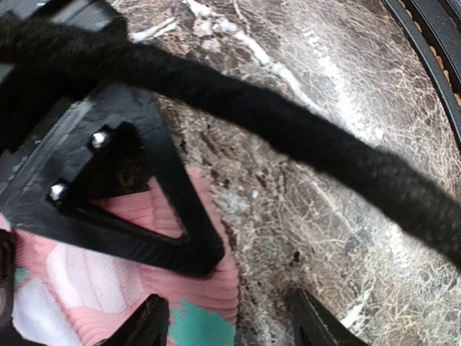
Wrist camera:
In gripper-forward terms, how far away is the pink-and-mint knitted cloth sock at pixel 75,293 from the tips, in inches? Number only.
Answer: 0.2
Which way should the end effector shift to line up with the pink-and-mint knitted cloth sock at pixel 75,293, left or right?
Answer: left
